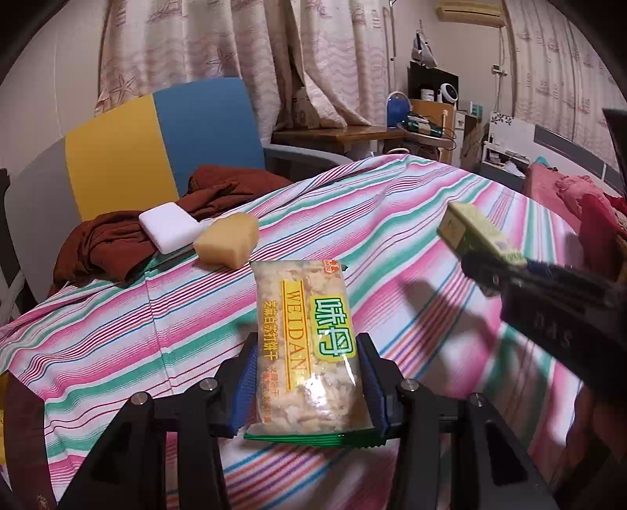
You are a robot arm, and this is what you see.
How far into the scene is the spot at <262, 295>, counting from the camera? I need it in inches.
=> That's 4.8 in.
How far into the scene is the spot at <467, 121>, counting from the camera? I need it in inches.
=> That's 65.6 in.
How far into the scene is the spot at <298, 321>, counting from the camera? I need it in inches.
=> That's 4.4 in.
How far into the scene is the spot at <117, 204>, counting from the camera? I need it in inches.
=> That's 23.5 in.
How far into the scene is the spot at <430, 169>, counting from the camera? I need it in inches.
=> That's 19.6 in.
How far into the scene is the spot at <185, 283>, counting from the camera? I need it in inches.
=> That's 8.9 in.
